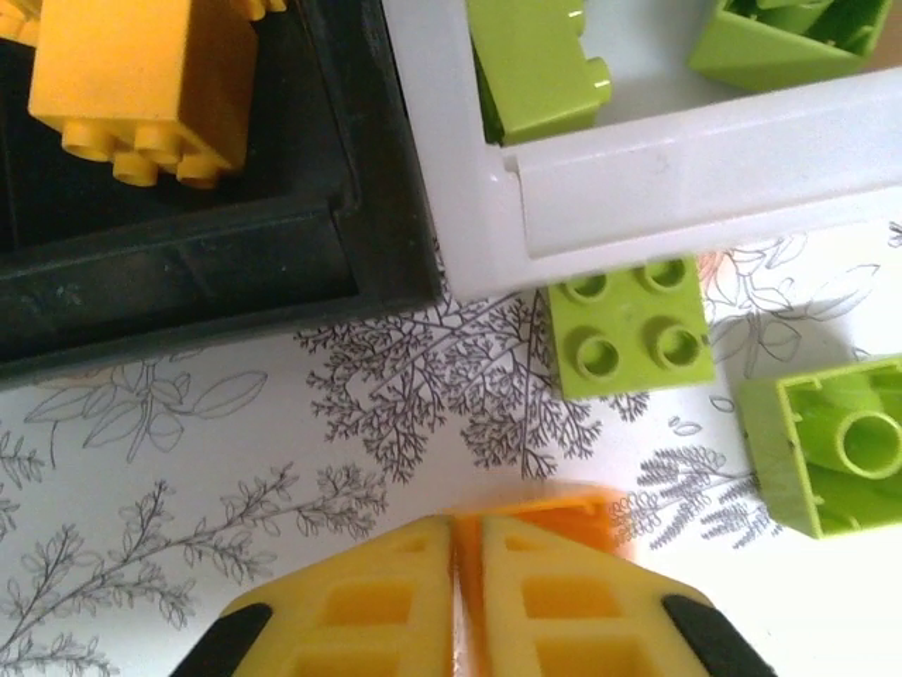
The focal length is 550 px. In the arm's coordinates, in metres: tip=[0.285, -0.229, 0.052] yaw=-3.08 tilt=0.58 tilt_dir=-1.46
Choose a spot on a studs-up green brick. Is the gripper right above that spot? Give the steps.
Studs-up green brick: pixel (630, 327)
Spot straight below the gripper: (470, 503)
Offset right in the image ≈ 0.034 m
Offset up in the image ≈ 0.038 m
Image right, in the arm's axes = (cos(yaw), sin(yaw)) = (cos(-3.08), sin(-3.08)) = (-0.998, -0.062)
Image up, in the arm's axes = (-sin(yaw), cos(yaw)) = (0.062, -0.998)
Move = offset right × image right + offset up × image up = 0.034 × (-0.998, -0.062) + 0.038 × (0.062, -0.998) = (-0.032, -0.040) m
Goal = tip + move = (0.285, -0.229) + (-0.032, -0.040) = (0.253, -0.269) m
Length of the move = √((-0.032)² + (-0.040)²) = 0.051 m
Lined up (within 0.02 m)? 0.051 ≥ 0.02, so no
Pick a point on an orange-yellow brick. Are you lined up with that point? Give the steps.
Orange-yellow brick: pixel (557, 511)
Spot straight below the gripper: (470, 503)
Offset right in the image ≈ 0.020 m
Offset up in the image ≈ -0.001 m
Image right, in the arm's axes = (cos(yaw), sin(yaw)) = (cos(-3.08), sin(-3.08)) = (-0.998, -0.062)
Image up, in the arm's axes = (-sin(yaw), cos(yaw)) = (0.062, -0.998)
Move = offset right × image right + offset up × image up = 0.020 × (-0.998, -0.062) + (-0.001) × (0.062, -0.998) = (-0.020, 0.000) m
Goal = tip + move = (0.285, -0.229) + (-0.020, 0.000) = (0.265, -0.229) m
Length of the move = √((-0.020)² + 0.000²) = 0.02000 m
Lined up (within 0.02 m)? 0.02000 ≥ 0.02, so no
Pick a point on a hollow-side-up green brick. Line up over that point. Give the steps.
Hollow-side-up green brick: pixel (832, 444)
Spot straight below the gripper: (470, 503)
Offset right in the image ≈ 0.072 m
Offset up in the image ≈ 0.014 m
Image right, in the arm's axes = (cos(yaw), sin(yaw)) = (cos(-3.08), sin(-3.08)) = (-0.998, -0.062)
Image up, in the arm's axes = (-sin(yaw), cos(yaw)) = (0.062, -0.998)
Move = offset right × image right + offset up × image up = 0.072 × (-0.998, -0.062) + 0.014 × (0.062, -0.998) = (-0.071, -0.018) m
Goal = tip + move = (0.285, -0.229) + (-0.071, -0.018) = (0.214, -0.247) m
Length of the move = √((-0.071)² + (-0.018)²) = 0.073 m
Lined up before the move (within 0.02 m)? 0.073 ≥ 0.02, so no
